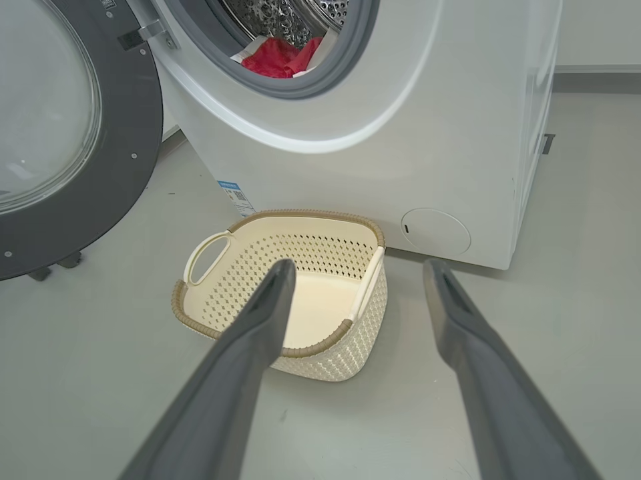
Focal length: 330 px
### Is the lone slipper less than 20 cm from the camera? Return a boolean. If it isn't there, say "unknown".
unknown

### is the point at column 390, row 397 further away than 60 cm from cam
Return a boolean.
False

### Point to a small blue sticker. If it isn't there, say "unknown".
column 233, row 194

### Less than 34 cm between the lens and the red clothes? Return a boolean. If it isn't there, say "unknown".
False

